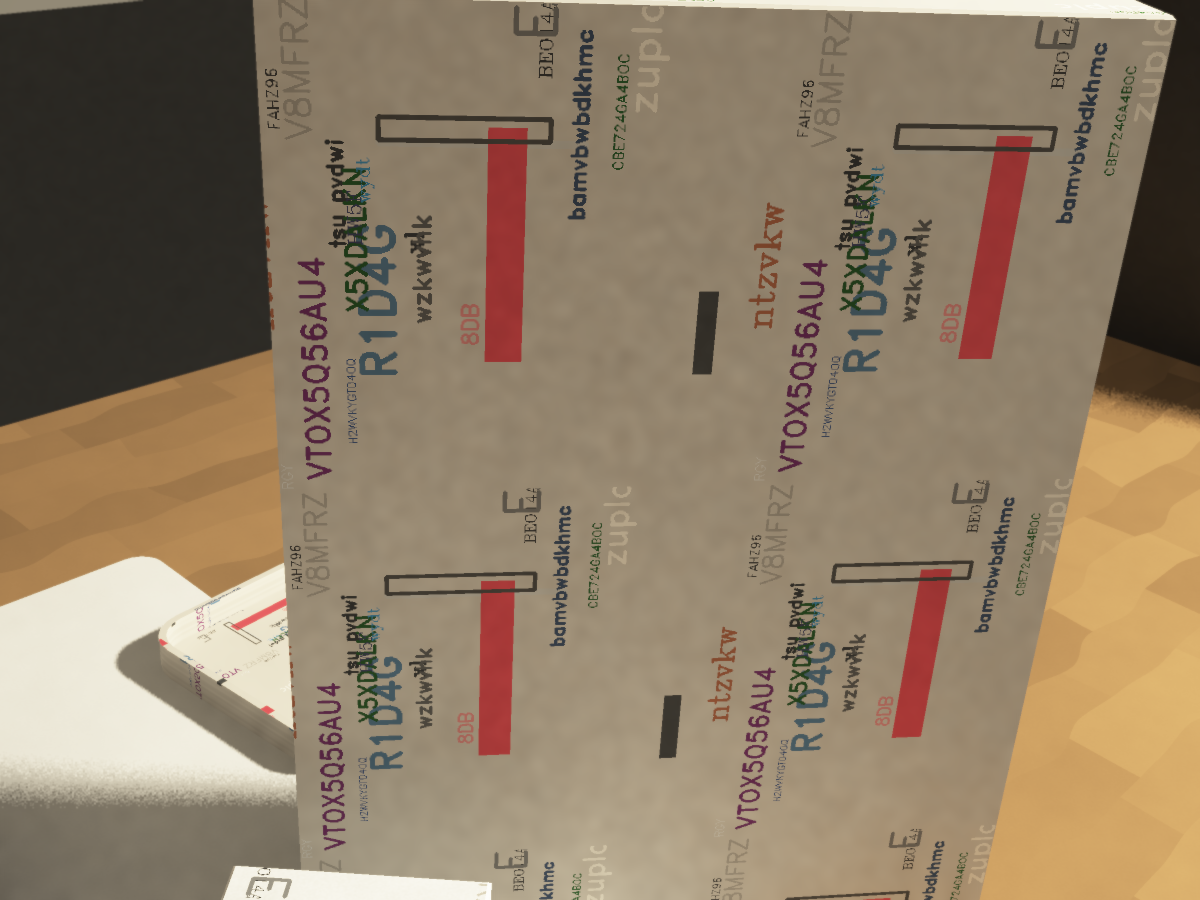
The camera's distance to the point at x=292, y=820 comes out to 47.4 centimeters.
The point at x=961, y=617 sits 39.4 centimeters from the camera.
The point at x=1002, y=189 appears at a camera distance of 33.9 centimeters.
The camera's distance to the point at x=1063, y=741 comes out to 53.5 centimeters.
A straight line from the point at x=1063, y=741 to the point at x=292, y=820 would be 27.7 centimeters long.
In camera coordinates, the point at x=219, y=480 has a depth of 67.9 centimeters.
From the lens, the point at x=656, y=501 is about 36.5 centimeters away.
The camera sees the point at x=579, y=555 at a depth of 37.0 centimeters.
